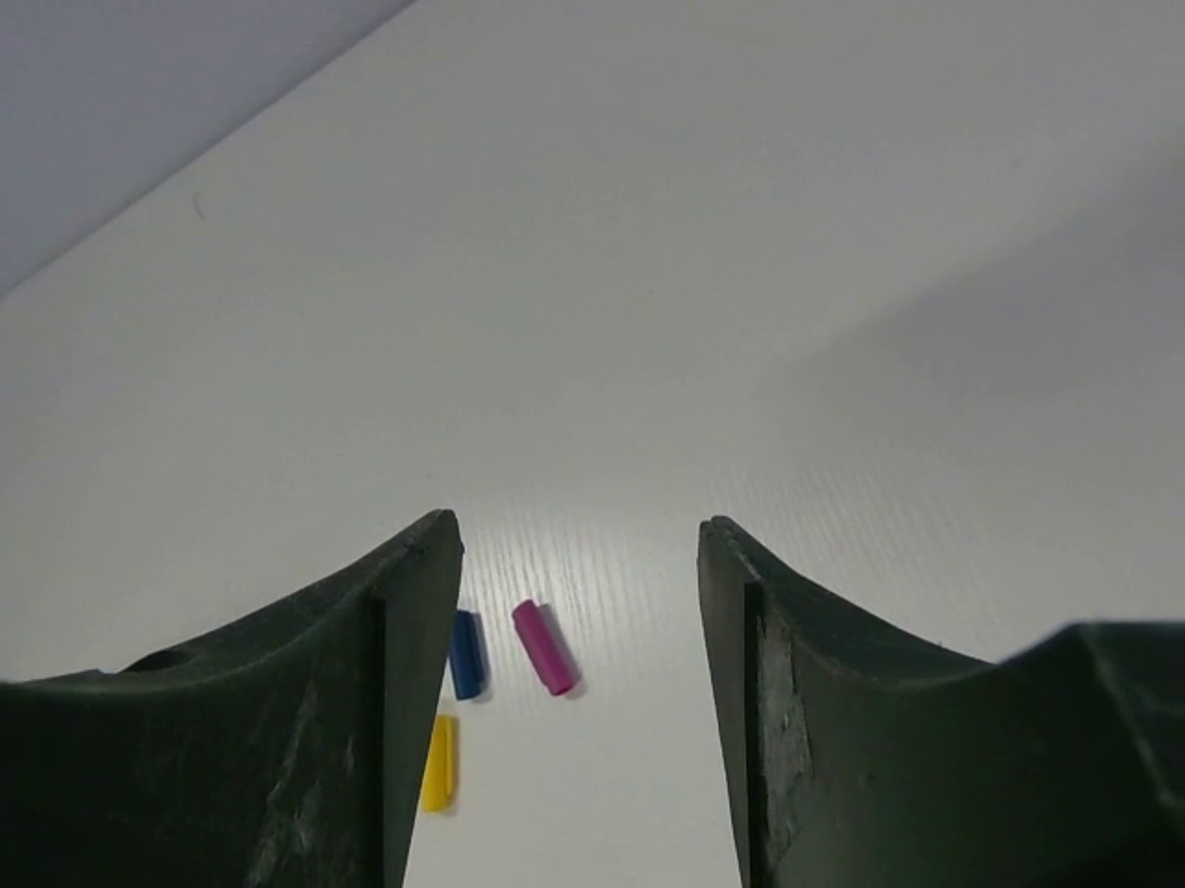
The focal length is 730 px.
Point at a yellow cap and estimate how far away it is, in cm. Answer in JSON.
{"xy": [437, 787], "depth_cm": 31.7}
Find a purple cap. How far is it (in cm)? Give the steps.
Location: (541, 642)
Edge pixels: (520, 605), (565, 690)
Apparent span = sqrt((565 - 520)^2 + (690 - 605)^2) = 96 px
Real span: about 4.1 cm
Depth = focal length * real span / apparent span = 730 * 4.1 / 96 = 31.2 cm
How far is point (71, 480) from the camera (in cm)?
53.8
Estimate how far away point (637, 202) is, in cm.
37.1
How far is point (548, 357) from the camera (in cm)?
36.7
